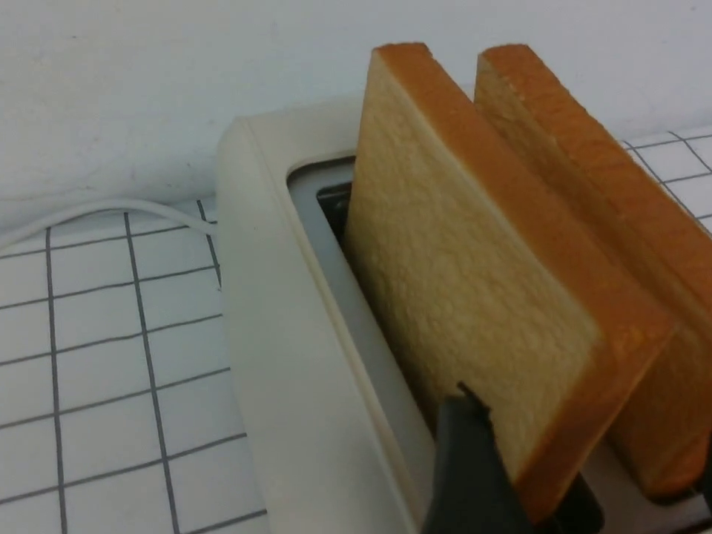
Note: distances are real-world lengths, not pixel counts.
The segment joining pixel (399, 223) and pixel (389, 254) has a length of 12 mm.
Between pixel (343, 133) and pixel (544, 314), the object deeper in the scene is pixel (343, 133).
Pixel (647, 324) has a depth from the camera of 119 mm.
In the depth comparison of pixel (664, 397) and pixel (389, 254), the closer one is pixel (664, 397).
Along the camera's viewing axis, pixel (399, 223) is 185 mm out.
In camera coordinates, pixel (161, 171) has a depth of 451 mm.
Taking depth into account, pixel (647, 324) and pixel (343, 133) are 157 mm apart.
